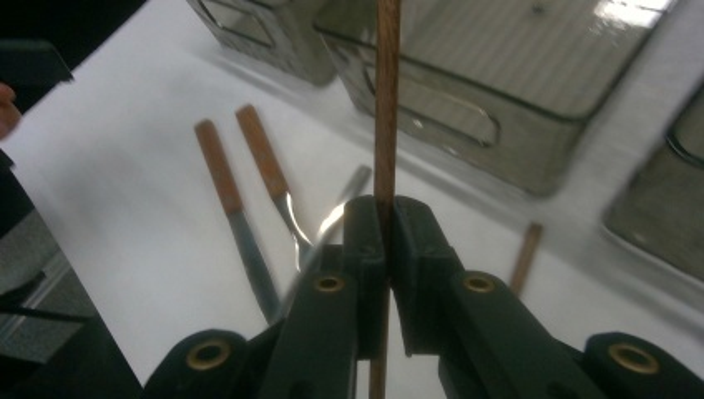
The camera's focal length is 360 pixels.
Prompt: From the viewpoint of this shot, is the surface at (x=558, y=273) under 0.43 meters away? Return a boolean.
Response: true

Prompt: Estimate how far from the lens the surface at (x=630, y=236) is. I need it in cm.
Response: 17.6 centimeters from the camera.

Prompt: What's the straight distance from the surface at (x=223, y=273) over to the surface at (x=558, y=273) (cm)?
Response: 20.3 centimeters or so.

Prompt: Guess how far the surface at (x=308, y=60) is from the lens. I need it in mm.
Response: Its depth is about 264 millimeters.

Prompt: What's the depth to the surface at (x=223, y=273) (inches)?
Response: I'd say 9.6 inches.

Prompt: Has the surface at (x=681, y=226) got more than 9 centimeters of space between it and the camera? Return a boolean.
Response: true

